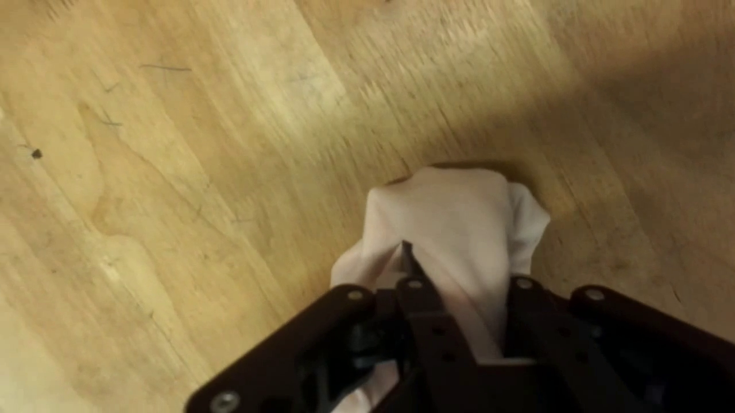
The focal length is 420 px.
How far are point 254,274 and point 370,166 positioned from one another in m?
0.08

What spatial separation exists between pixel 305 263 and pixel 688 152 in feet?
0.53

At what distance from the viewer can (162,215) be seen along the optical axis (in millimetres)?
208

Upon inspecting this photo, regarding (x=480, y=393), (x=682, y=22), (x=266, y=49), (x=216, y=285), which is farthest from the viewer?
(x=216, y=285)

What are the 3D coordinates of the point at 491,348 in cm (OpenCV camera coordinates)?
(3.5, 4.0, 12.1)

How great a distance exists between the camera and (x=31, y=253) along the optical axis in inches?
9.09

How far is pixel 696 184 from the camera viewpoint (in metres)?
0.16

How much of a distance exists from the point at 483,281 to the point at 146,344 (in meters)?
0.20

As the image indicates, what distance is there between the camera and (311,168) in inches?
7.33

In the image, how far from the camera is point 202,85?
185 millimetres

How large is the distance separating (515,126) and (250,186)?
0.12m

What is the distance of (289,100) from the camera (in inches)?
7.06

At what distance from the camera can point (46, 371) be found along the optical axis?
0.831 feet

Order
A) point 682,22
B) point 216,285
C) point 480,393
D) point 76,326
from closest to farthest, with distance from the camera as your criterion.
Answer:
point 480,393, point 682,22, point 216,285, point 76,326

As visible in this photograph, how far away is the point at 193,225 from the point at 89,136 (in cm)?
6.5

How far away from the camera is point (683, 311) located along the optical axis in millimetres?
171

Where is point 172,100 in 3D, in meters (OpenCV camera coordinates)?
(-0.089, -0.049, 0.190)

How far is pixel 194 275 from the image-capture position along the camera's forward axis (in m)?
0.21

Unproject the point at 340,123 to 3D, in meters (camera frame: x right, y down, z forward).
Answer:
(-0.012, -0.036, 0.178)

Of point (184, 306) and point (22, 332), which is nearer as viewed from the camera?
point (184, 306)

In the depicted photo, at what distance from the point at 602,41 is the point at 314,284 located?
0.509ft

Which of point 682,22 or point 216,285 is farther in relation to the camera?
point 216,285

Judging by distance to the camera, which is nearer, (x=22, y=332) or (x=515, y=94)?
(x=515, y=94)
